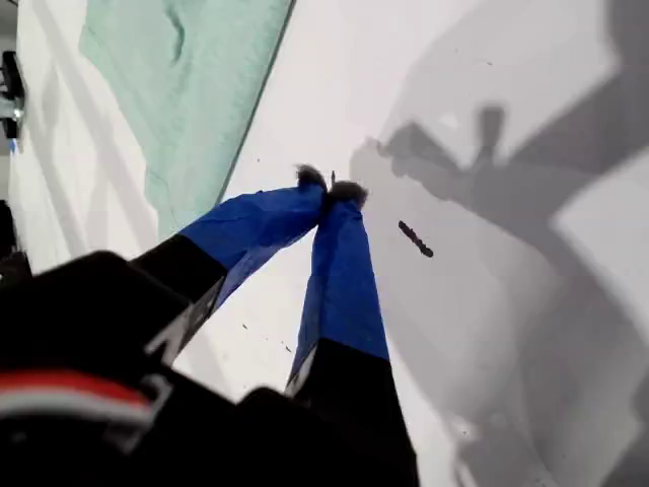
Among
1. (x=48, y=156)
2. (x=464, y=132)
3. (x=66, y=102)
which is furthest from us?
(x=48, y=156)

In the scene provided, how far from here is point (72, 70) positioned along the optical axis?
38.3cm

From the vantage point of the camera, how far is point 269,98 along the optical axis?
19.2 centimetres

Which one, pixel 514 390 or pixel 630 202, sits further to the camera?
pixel 514 390

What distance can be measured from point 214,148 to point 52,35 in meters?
0.282

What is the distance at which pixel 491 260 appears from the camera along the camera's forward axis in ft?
0.445

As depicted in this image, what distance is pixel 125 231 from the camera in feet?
1.193

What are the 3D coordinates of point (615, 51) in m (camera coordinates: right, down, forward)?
(0.060, -0.040, 0.103)

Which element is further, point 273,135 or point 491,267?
point 273,135

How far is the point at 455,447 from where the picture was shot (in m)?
0.159

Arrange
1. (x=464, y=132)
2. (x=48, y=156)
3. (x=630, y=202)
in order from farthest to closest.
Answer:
(x=48, y=156)
(x=464, y=132)
(x=630, y=202)

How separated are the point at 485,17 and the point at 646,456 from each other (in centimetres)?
11.1

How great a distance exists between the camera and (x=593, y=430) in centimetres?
12.5

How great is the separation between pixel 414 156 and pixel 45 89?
0.436m

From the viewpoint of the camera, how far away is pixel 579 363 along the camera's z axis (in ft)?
0.407

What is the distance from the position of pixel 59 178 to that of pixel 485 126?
18.07 inches

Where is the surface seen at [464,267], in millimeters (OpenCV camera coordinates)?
(41, 7, 142)

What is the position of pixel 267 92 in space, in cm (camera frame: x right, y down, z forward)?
(-2.1, -5.8, 19.2)

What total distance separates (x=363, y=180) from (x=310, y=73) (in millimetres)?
43

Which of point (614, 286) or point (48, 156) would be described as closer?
point (614, 286)

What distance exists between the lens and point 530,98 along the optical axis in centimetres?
11.8

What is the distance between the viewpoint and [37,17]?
17.13 inches

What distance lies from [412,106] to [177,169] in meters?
0.150
